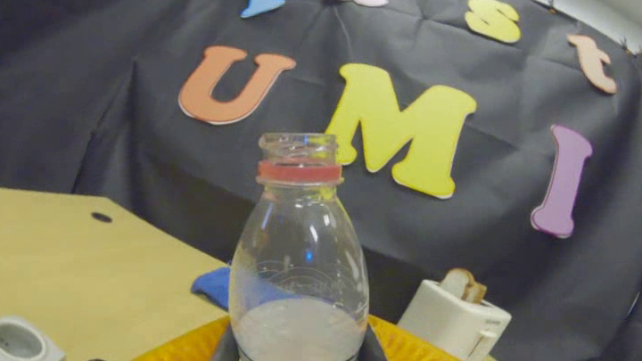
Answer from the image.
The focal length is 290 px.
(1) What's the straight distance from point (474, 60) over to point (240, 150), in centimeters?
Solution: ~70.6 cm
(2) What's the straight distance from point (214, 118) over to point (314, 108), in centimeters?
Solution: ~27.7 cm
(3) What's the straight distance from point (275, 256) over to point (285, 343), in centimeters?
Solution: ~4.0 cm
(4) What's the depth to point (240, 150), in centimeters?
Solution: ~69.6 cm
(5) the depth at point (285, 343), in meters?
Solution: ~0.090 m
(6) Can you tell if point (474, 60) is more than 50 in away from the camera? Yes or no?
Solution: No
